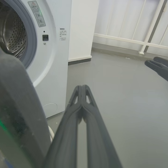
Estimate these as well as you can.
| farther target (point [139, 114], point [142, 26]) | Point [142, 26]. |
| distance from camera to point [107, 121] | 29.4 inches. |
| the white railing at [149, 35] z distance from camera | 64.0 inches. |
| more distant: point [156, 159] or point [131, 54] | Point [131, 54]. |
| farthest of point [145, 136] and point [59, 40] | Point [145, 136]. |
| true distance the white railing at [149, 35] to point [139, 114] | 53.1 inches. |
